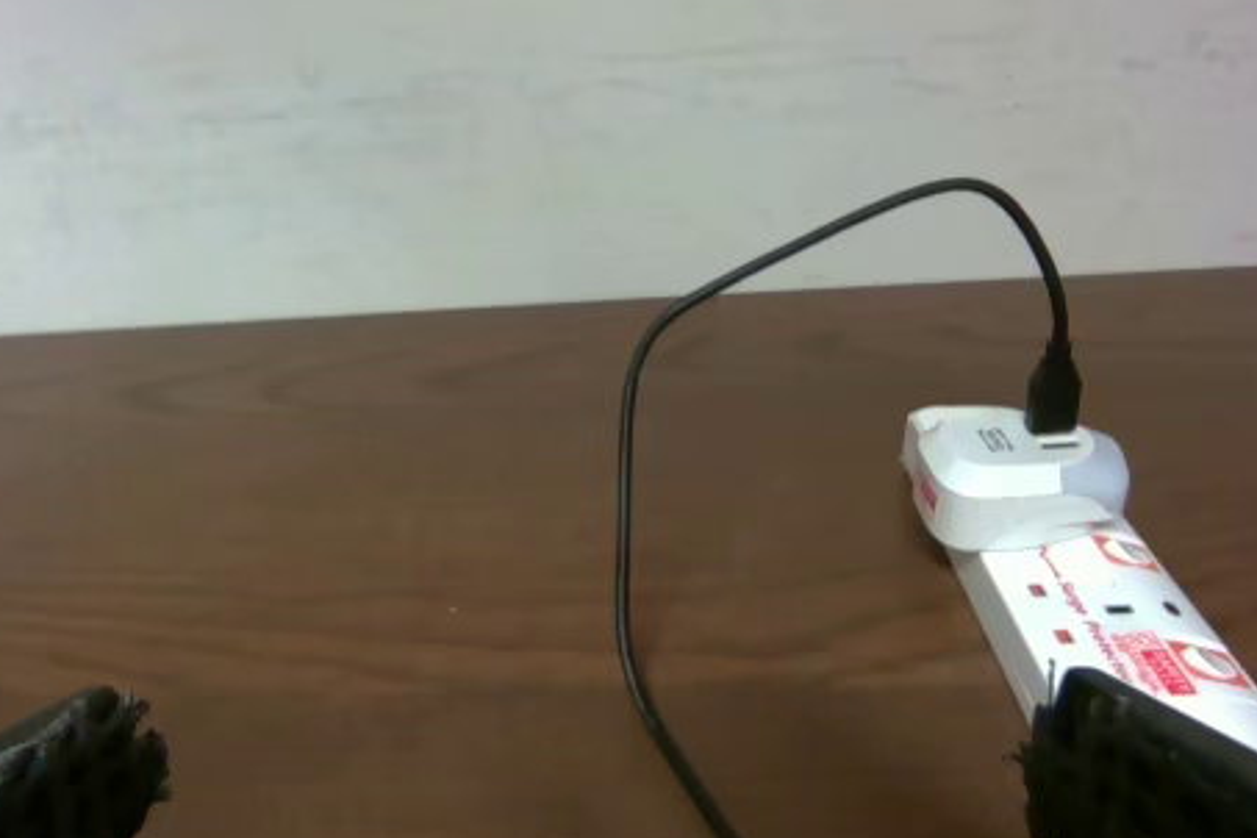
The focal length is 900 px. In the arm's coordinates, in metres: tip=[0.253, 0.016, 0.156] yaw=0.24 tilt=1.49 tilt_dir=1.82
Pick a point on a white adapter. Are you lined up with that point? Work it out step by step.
White adapter: pixel (1011, 464)
Going straight down, the gripper lands: below the picture
Error right in the picture ≈ 0.144 m
Error up in the picture ≈ 0.212 m
Picture right, in the arm's axes = (cos(yaw), sin(yaw)) = (cos(0.24), sin(0.24)) = (0.971, 0.238)
Picture up, in the arm's axes = (-sin(yaw), cos(yaw)) = (-0.238, 0.971)
Move = error right · picture right + error up · picture up = 0.144 · (0.971, 0.238) + 0.212 · (-0.238, 0.971) = (0.089, 0.240) m
New position = tip + move = (0.253, 0.016) + (0.089, 0.240) = (0.342, 0.256) m
Length of the move = √(0.089² + 0.240²) = 0.256 m
Lined up (within 0.02 m)? 0.256 ≥ 0.02, so no
